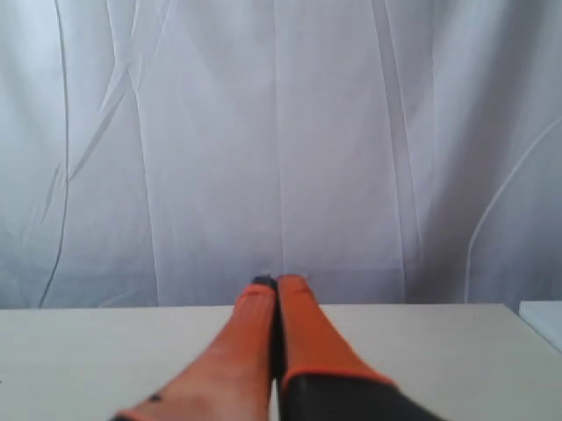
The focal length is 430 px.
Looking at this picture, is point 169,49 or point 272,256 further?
point 272,256

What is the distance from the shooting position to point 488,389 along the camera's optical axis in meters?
0.490

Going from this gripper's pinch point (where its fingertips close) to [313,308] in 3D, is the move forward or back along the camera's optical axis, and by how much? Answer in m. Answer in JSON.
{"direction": "back", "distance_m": 0.025}

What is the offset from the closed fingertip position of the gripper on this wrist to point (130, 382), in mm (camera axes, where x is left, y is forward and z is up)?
(176, 395, -193)

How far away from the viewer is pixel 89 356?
22.37 inches

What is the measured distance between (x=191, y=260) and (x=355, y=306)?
1.065 feet

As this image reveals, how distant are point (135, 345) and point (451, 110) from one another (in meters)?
0.617

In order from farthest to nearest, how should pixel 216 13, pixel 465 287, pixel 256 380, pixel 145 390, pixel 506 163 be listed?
pixel 465 287
pixel 506 163
pixel 216 13
pixel 145 390
pixel 256 380

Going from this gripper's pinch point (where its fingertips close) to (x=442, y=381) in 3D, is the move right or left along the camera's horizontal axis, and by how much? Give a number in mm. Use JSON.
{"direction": "right", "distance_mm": 188}

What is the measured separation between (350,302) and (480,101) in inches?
16.93

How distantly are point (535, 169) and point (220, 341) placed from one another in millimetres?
829

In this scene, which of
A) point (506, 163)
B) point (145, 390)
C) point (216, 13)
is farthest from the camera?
point (506, 163)

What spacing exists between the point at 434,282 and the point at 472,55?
412 millimetres

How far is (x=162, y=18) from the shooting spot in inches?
27.93

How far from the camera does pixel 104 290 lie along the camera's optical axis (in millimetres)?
852

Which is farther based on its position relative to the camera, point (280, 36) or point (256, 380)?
point (280, 36)

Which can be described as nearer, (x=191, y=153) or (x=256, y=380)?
(x=256, y=380)

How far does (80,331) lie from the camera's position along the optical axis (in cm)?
62.9

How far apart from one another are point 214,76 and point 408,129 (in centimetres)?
34.4

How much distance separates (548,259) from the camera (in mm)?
813

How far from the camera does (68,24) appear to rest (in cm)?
71.5

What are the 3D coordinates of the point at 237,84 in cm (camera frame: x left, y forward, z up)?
(7.2, 73.6, 18.3)

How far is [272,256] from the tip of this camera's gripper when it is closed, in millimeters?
705

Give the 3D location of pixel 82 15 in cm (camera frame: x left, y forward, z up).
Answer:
(32.2, 71.1, 28.9)

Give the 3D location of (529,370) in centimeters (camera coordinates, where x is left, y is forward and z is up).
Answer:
(-29.9, 52.2, -21.3)

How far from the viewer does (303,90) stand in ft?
2.415

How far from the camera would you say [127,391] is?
1.639ft
